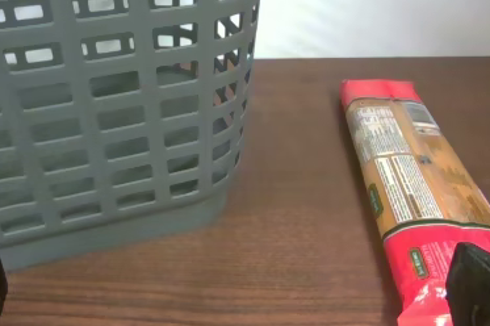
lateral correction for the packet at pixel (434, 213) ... right
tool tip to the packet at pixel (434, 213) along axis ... 17.3 centimeters
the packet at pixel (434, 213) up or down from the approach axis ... down
